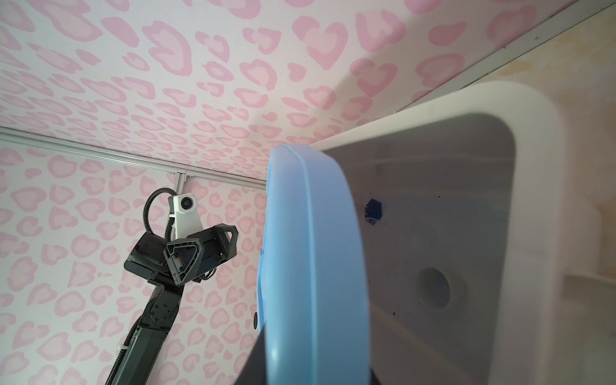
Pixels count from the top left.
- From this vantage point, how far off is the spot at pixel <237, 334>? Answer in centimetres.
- 88.4 centimetres
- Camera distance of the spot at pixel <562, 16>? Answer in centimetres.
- 21.6 centimetres
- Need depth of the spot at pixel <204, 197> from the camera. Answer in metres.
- 0.896 metres
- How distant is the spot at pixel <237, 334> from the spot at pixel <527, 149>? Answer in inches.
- 41.0 inches
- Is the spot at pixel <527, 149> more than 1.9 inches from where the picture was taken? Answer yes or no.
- yes
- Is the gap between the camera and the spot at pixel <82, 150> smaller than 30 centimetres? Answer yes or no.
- no
